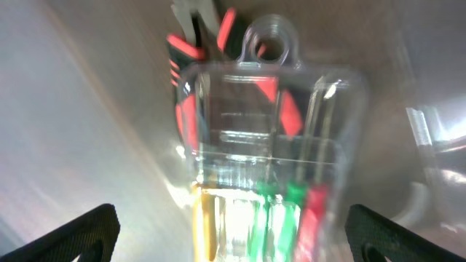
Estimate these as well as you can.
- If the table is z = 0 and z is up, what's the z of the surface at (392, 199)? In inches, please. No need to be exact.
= 0
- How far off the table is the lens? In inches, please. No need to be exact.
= 5
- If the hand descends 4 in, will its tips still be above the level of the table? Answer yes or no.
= No
